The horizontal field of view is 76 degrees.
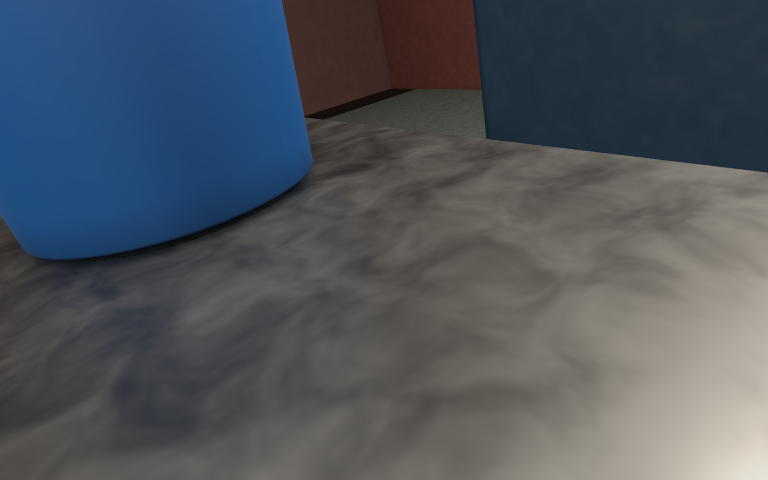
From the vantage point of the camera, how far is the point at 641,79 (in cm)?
61.1

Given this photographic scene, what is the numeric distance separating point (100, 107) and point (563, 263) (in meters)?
0.313

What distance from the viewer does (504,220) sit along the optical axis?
328 millimetres

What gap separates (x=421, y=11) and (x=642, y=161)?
551.8 cm

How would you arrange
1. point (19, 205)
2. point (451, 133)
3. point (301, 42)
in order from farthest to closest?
point (301, 42)
point (451, 133)
point (19, 205)

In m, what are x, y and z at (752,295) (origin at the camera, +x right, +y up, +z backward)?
(0.161, -0.024, -0.217)

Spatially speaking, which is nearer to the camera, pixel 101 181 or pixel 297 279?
pixel 297 279

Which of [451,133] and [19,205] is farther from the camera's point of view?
[451,133]

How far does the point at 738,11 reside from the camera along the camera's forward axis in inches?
19.99

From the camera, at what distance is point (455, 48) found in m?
5.168

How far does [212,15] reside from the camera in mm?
355

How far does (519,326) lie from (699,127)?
0.499m

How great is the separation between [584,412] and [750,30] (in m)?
0.525

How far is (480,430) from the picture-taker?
17.9 cm

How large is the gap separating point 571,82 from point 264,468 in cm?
66.2

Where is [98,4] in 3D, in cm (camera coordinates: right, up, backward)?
(-18.0, 14.8, -31.2)

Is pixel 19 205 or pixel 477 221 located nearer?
pixel 477 221

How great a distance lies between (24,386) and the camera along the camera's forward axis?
258 millimetres

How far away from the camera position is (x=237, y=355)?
248 millimetres

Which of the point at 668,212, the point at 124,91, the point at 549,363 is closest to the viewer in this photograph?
the point at 549,363

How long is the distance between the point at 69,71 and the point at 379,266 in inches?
9.35

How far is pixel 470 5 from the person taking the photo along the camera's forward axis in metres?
4.797

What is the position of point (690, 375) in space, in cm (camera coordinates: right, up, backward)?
(11.3, -5.0, -18.3)
